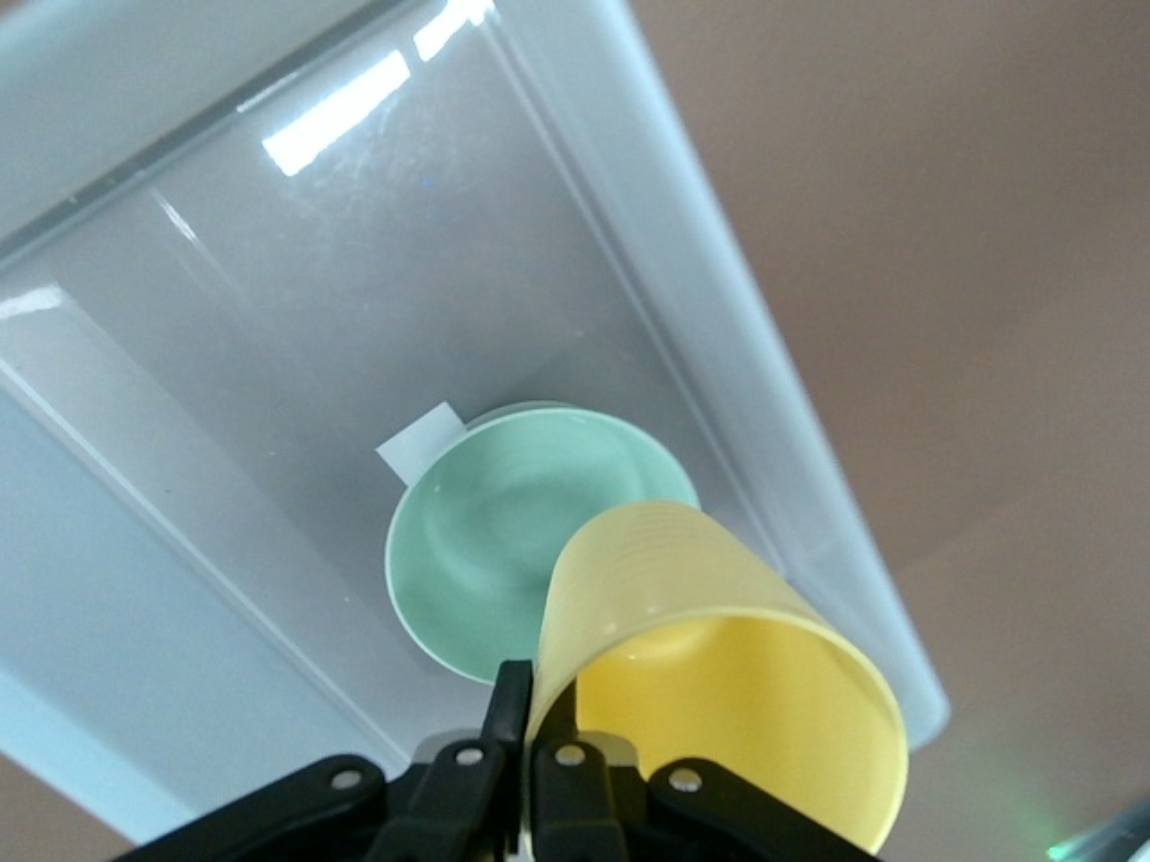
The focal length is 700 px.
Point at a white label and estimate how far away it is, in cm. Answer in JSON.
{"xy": [419, 446], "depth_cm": 28.9}
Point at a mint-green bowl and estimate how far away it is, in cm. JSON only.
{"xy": [511, 530], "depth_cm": 30.7}
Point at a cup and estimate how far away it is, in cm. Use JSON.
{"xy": [719, 694], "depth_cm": 20.8}
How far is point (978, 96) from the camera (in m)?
0.27
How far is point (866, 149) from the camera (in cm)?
27.4
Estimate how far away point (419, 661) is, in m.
0.33
